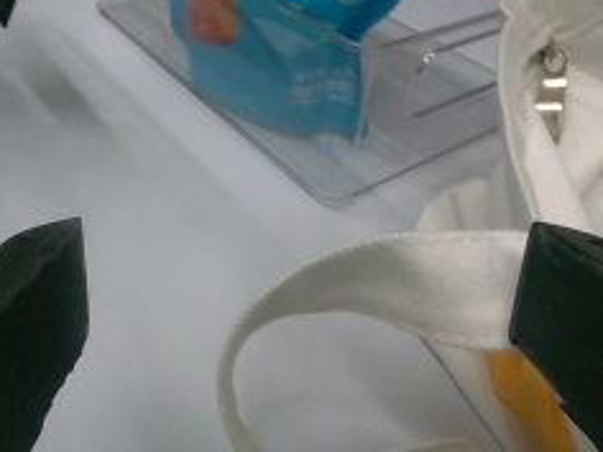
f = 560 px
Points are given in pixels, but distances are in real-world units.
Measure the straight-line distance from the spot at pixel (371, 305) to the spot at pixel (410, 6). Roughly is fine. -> 38cm
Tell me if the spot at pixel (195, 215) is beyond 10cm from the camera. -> Yes
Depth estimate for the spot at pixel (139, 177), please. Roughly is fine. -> 26cm
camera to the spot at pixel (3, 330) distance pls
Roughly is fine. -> 7cm
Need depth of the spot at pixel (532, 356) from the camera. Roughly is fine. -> 9cm
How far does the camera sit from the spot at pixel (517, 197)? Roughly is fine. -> 14cm
